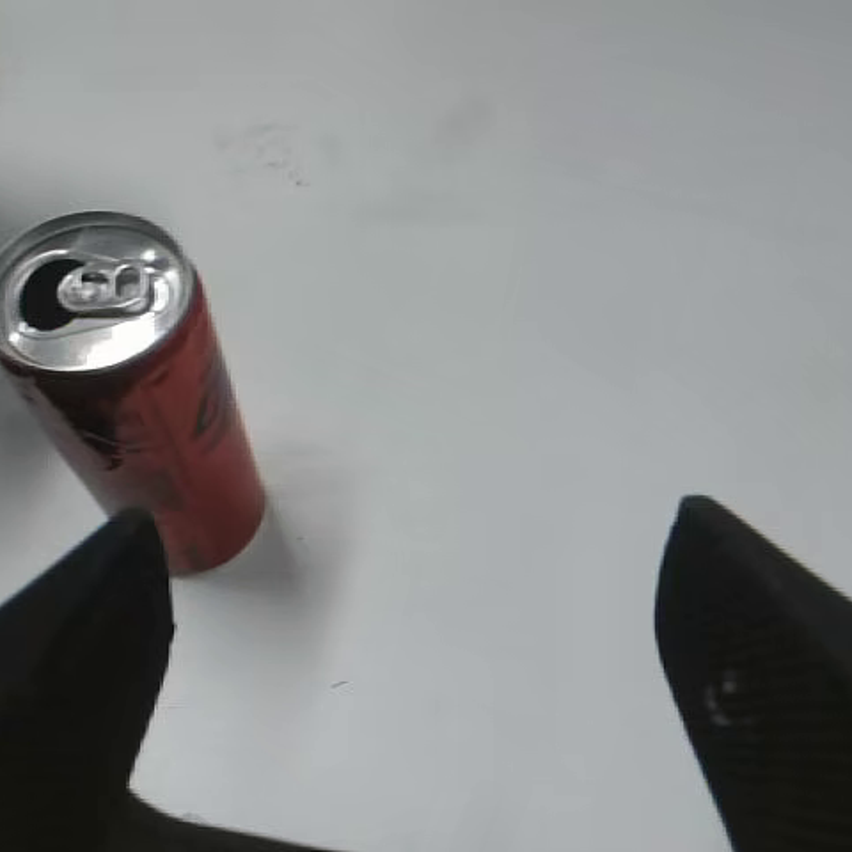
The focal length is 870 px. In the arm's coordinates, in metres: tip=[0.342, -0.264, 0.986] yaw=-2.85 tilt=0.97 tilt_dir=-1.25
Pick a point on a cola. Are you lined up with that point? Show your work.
Cola: at (142, 400)
Spot straight below the gripper: (435, 781)
Gap right in the picture ≈ -0.074 m
Gap up in the picture ≈ 0.077 m
Picture right, in the arm's axes = (cos(yaw), sin(yaw)) = (cos(-2.85), sin(-2.85)) = (-0.958, -0.287)
Picture up, in the arm's axes = (-sin(yaw), cos(yaw)) = (0.287, -0.958)
Move = gap right × picture right + gap up × picture up = -0.074 × (-0.958, -0.287) + 0.077 × (0.287, -0.958) = (0.093, -0.053) m
Goal = tip + move = (0.342, -0.264) + (0.093, -0.053) = (0.435, -0.317) m
Length of the move = √(0.093² + (-0.053)²) = 0.107 m
Lined up (within 0.02 m)? 0.107 ≥ 0.02, so no
